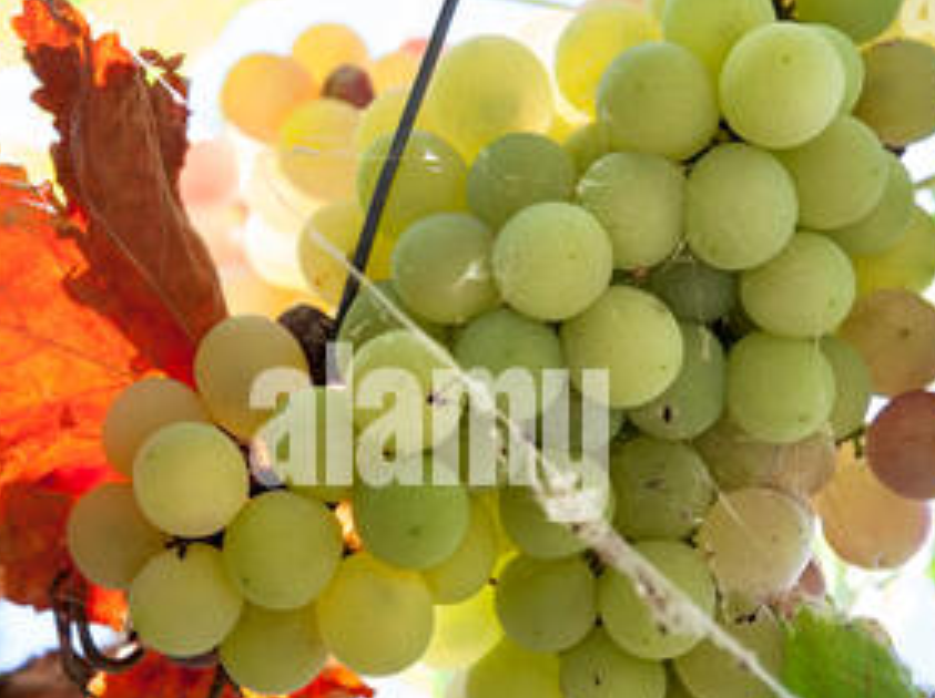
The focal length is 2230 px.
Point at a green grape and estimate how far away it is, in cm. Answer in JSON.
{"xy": [487, 94], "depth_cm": 31.2}
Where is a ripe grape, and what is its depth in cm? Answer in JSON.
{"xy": [780, 84], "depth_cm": 28.9}
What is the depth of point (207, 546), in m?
0.301
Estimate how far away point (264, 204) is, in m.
0.373
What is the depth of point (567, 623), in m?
0.306
